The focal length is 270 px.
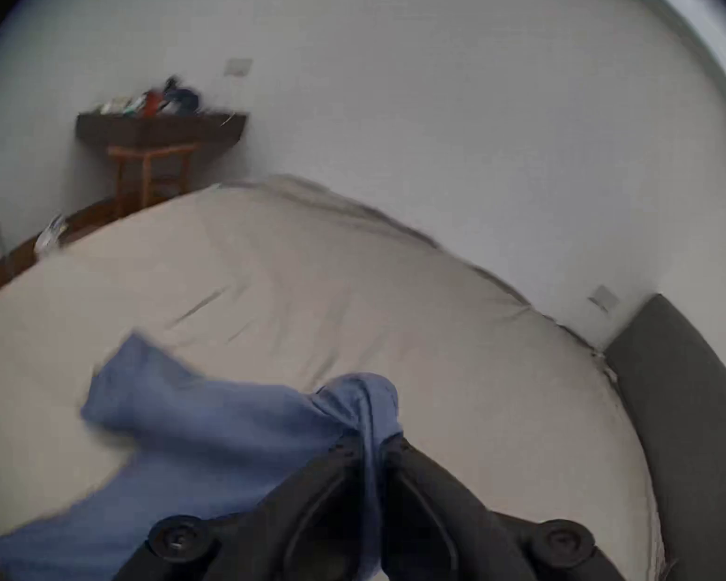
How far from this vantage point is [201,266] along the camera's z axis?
1.683 feet

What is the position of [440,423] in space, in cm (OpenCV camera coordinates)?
(13.6, 23.4, 41.8)

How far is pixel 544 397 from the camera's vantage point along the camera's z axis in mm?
583

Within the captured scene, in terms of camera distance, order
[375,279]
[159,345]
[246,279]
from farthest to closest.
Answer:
[375,279], [246,279], [159,345]

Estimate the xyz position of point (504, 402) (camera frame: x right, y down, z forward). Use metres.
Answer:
(0.324, 0.251, 0.515)

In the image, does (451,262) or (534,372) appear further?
(451,262)

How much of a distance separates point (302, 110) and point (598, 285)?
1.617m

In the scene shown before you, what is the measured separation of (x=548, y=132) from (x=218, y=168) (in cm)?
160.1

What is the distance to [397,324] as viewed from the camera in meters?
0.601

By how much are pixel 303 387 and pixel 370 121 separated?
1053 millimetres

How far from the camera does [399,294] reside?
2.333 ft

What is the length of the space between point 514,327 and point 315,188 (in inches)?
40.55

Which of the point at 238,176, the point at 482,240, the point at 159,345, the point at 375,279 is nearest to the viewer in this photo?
the point at 159,345

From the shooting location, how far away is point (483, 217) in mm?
1035

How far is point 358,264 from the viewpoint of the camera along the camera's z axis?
756mm

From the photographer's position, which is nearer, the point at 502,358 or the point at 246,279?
the point at 246,279

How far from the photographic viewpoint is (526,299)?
1130mm

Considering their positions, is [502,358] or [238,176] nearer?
[502,358]

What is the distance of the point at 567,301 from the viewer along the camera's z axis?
106.0cm

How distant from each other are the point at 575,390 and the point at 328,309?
0.864 metres

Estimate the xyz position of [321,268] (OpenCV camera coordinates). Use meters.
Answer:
(-0.104, -0.056, 0.667)

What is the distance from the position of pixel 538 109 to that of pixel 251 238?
114.3 centimetres

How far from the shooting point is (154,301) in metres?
0.393
